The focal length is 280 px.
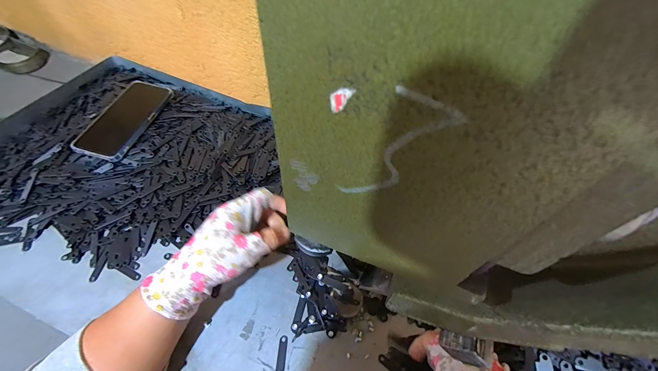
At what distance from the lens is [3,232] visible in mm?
373

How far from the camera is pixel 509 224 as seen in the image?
7.8cm

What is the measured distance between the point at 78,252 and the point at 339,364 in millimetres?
357

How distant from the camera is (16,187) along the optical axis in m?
0.401

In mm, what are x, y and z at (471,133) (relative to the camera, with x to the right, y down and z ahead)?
(32, -12, 62)

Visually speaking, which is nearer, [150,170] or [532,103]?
[532,103]

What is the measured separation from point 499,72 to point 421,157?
0.088 ft

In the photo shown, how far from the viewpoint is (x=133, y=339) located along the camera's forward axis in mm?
246

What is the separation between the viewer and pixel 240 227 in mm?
286

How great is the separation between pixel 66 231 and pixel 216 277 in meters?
0.265

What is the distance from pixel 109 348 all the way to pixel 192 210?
0.185 metres

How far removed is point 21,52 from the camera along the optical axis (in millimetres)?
1808

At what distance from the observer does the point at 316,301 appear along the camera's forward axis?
0.325 meters

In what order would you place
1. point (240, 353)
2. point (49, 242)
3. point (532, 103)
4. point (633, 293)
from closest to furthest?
point (532, 103) < point (633, 293) < point (240, 353) < point (49, 242)

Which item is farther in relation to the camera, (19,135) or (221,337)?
(19,135)

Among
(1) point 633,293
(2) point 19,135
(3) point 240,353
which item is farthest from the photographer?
(2) point 19,135

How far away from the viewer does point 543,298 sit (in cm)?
11.8

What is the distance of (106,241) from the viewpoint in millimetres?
367

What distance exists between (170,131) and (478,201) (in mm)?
502

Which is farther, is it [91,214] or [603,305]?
[91,214]

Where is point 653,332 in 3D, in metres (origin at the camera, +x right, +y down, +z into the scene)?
(0.105, 0.047, 0.089)

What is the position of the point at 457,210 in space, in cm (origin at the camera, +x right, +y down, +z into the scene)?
(3.8, 0.8, 8.2)

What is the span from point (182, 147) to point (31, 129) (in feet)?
0.875
